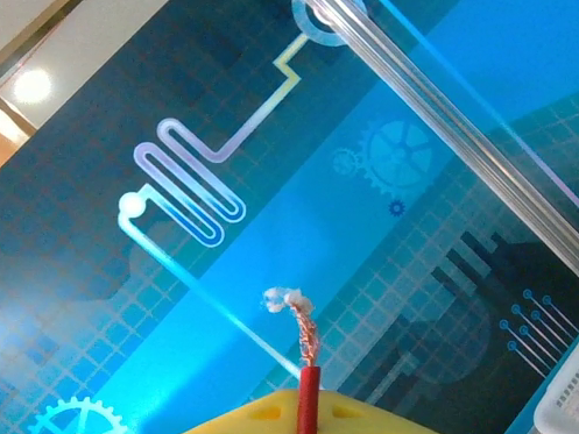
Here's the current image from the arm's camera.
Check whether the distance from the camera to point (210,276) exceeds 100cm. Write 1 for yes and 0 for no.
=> 0
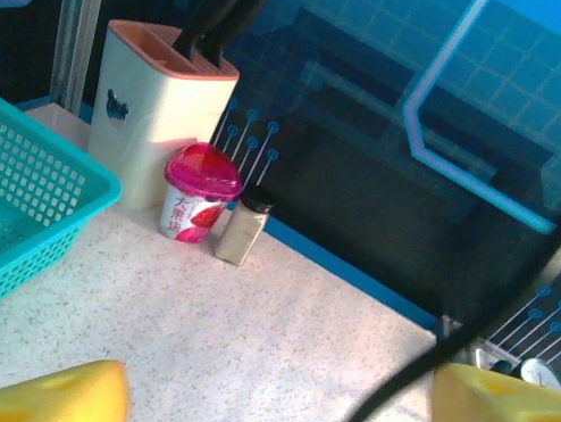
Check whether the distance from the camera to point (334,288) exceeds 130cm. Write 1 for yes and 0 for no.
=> 0
